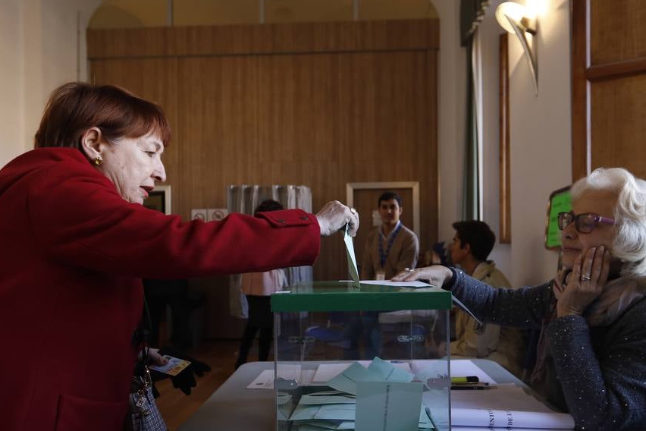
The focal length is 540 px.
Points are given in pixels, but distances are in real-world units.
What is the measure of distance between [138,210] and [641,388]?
3.46 feet

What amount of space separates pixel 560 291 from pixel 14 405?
1211 millimetres

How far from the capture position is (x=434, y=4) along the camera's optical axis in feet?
21.3

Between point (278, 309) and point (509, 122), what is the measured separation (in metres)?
3.51

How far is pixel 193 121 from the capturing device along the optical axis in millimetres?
6647

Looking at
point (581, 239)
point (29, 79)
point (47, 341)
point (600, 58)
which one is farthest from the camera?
point (29, 79)

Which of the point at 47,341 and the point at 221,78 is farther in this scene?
the point at 221,78

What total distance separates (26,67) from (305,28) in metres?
3.08

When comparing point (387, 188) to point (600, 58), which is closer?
point (600, 58)

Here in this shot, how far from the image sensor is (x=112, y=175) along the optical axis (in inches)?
44.9

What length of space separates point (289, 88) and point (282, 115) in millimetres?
338

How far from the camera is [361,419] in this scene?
34.8 inches

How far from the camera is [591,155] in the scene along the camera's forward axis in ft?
7.97

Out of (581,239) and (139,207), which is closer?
(139,207)

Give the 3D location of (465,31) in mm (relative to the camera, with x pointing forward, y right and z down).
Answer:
(5008, 1302, -1670)

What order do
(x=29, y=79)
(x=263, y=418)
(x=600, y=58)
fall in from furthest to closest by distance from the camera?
1. (x=29, y=79)
2. (x=600, y=58)
3. (x=263, y=418)

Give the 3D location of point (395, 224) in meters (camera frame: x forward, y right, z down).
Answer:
(4.87, 0.66, 0.08)

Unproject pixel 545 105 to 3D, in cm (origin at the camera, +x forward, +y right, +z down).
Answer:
(294, 121, -60)

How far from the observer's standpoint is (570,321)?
1.19 m

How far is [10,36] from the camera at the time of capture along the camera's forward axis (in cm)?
562

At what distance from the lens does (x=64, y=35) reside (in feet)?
20.8

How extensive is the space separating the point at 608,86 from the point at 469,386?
5.62ft

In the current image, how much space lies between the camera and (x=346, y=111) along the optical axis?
657cm
